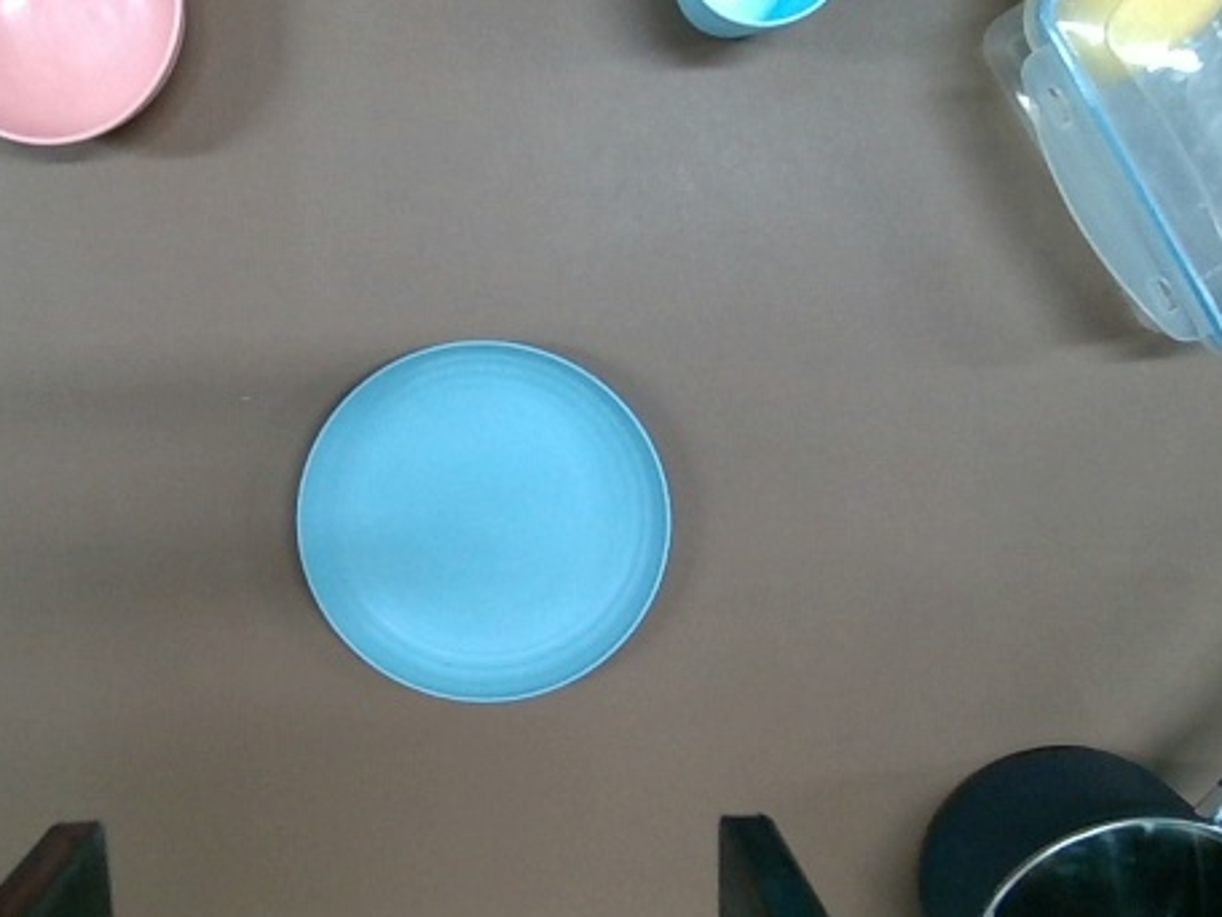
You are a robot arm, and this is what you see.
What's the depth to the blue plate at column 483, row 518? Close to 56.9 centimetres.
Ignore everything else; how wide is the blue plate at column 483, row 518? Best guess: 20.3 centimetres.
